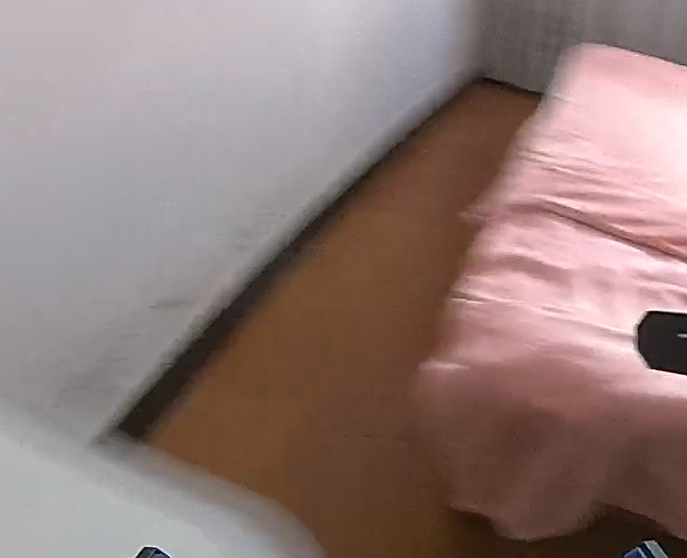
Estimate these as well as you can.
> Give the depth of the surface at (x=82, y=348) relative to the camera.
Roughly 88 cm.
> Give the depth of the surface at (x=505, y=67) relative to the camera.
Roughly 272 cm.
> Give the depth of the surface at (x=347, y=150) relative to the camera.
Roughly 165 cm.
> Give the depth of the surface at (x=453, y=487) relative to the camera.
Roughly 66 cm.
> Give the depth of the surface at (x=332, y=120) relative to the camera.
Roughly 152 cm.
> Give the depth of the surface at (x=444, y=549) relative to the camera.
Roughly 83 cm.
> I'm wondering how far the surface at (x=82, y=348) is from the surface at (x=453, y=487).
Roughly 62 cm.
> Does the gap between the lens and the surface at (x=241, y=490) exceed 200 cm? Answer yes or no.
No.
